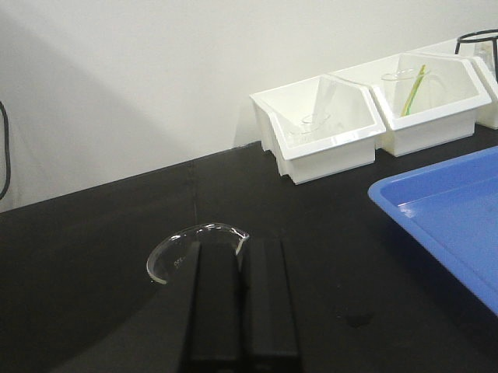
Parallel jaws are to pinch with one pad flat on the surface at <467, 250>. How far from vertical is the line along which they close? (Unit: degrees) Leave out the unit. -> 1
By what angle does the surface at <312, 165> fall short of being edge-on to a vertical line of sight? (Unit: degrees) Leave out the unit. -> 10
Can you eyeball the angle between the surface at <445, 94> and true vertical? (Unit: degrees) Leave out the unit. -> 13
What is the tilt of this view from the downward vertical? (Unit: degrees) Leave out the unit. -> 65
